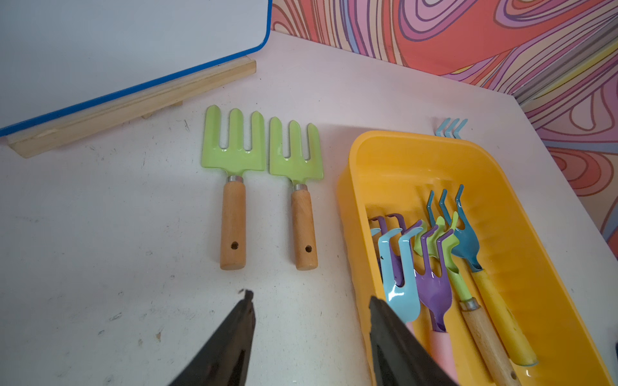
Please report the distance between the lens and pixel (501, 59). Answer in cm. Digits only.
54.1
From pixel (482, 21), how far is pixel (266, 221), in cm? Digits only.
59.5
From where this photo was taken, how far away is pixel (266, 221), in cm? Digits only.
23.5
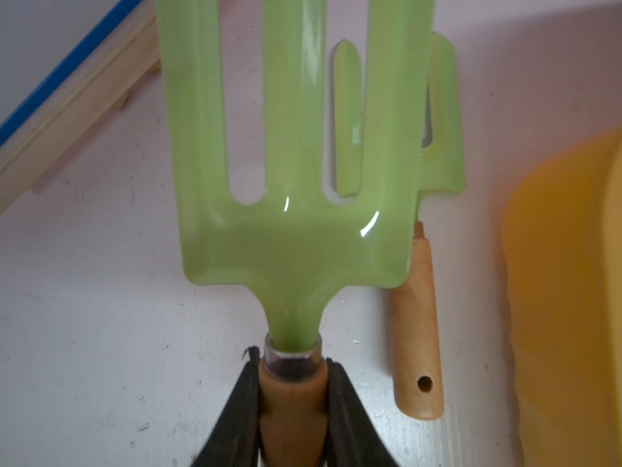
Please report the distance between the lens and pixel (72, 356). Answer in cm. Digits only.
15.0
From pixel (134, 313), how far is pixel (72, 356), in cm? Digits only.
4.7
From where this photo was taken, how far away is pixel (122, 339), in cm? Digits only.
15.1
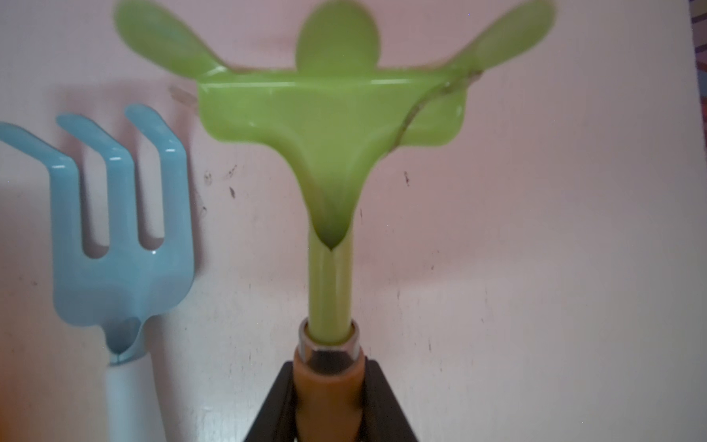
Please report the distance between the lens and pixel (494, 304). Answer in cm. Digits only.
16.1
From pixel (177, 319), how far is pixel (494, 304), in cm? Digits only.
17.4
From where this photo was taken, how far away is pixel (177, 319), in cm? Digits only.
12.6
